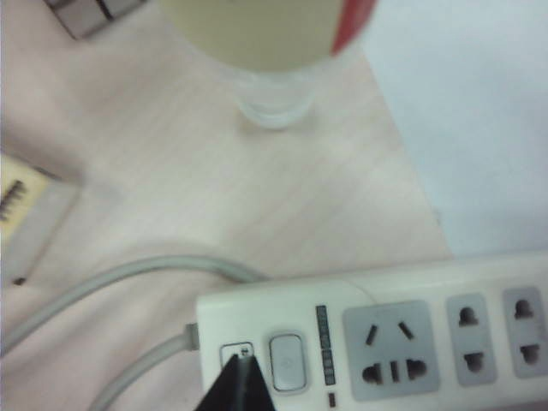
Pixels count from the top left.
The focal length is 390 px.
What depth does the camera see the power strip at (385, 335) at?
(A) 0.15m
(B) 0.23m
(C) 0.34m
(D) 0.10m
A
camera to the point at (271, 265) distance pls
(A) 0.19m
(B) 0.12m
A
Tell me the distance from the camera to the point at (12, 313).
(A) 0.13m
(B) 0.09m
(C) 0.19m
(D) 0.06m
C
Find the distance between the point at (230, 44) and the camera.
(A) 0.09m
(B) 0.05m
A
